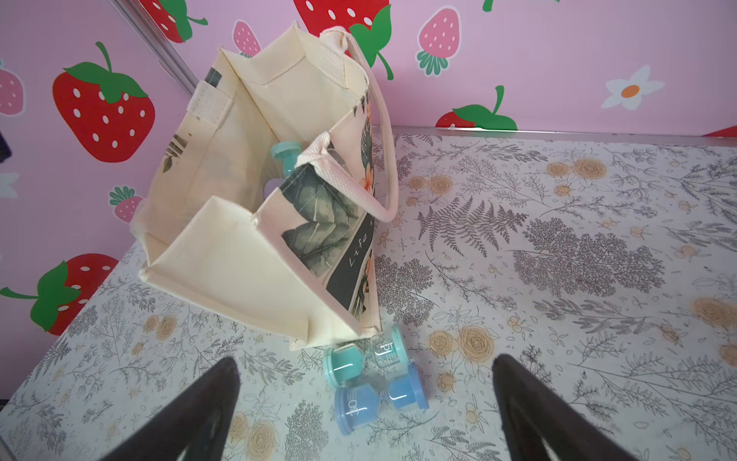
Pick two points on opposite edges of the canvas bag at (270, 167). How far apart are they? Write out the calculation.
True size ≈ 29.3 cm
Endpoints: (249, 325), (290, 28)
Size in the image = √((290 - 249)² + (325 - 28)²) = 300 px
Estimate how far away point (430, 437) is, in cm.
28.2
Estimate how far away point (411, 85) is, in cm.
49.3
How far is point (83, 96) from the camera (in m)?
0.531
